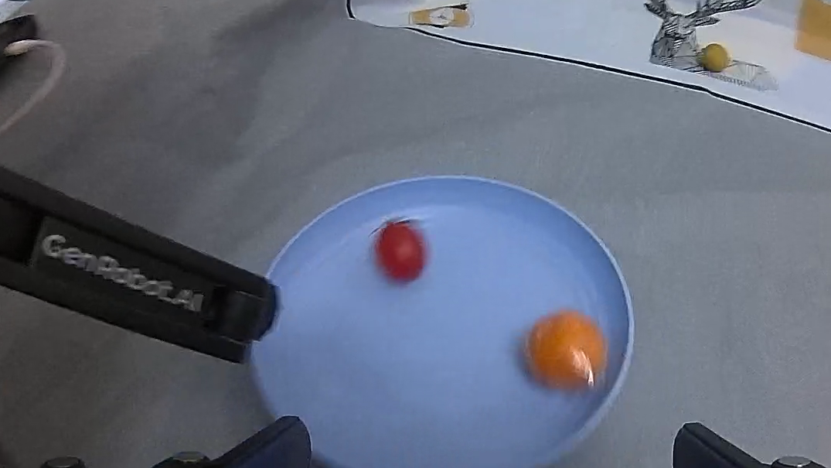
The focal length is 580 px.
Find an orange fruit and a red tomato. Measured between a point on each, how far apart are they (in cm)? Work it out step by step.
Orange fruit: at (566, 350), depth: about 27.0 cm
Red tomato: at (400, 251), depth: about 31.2 cm
Offset across the image: about 9.8 cm
Depth offset = 31.2 - 27.0 = 4.2 cm
Distance = sqrt(offset across the image^2 + depth offset^2) = sqrt(9.8^2 + 4.2^2) = 10.7 cm
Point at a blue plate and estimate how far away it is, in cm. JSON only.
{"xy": [375, 428], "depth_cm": 26.7}
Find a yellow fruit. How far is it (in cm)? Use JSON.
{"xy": [715, 56], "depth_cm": 47.2}
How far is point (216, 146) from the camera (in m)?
0.377
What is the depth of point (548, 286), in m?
0.317
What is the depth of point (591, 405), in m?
0.261
